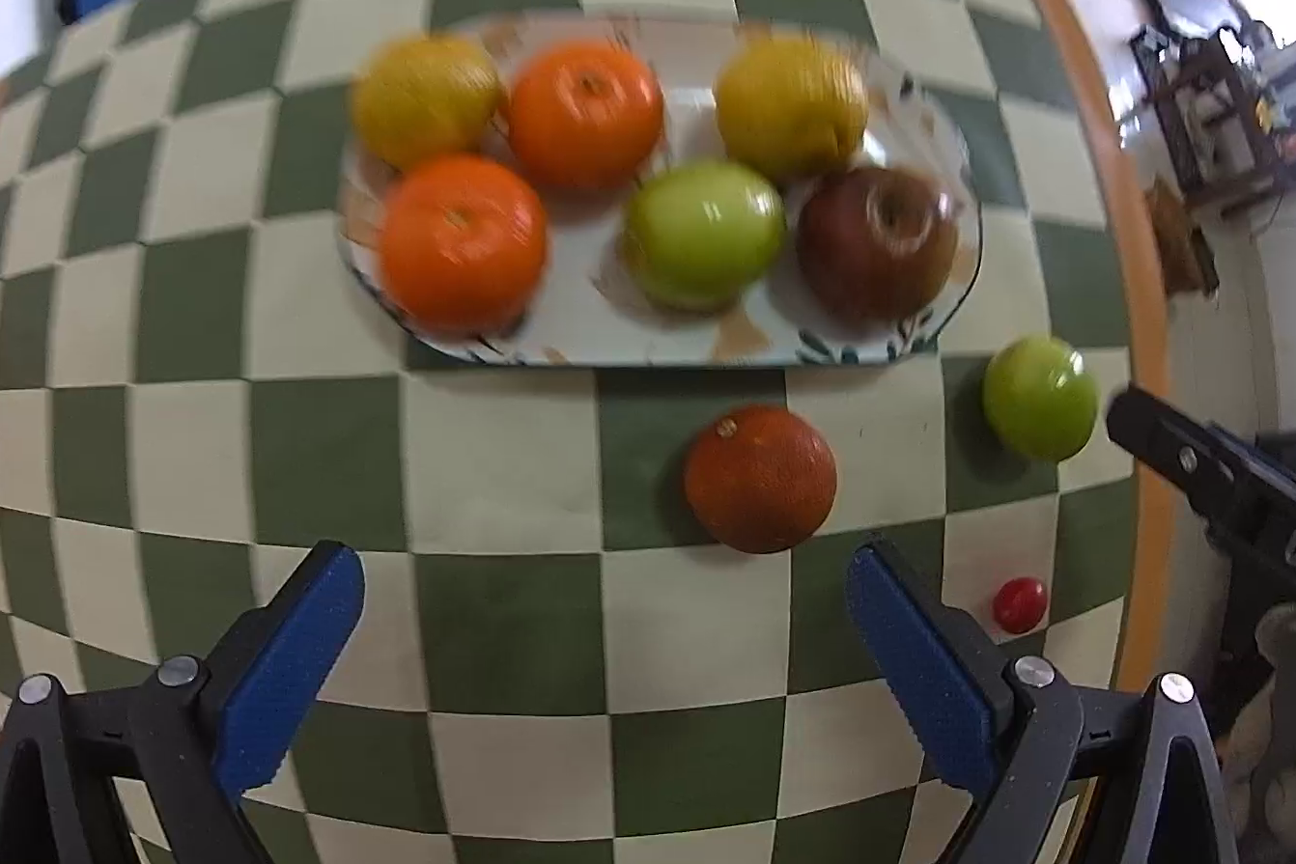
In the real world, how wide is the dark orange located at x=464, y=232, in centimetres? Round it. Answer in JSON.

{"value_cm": 6}

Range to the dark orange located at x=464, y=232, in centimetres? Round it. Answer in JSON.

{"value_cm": 18}

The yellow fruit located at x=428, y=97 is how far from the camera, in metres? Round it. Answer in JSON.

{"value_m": 0.18}

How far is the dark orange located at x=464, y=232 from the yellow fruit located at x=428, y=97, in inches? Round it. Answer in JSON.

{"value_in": 2}

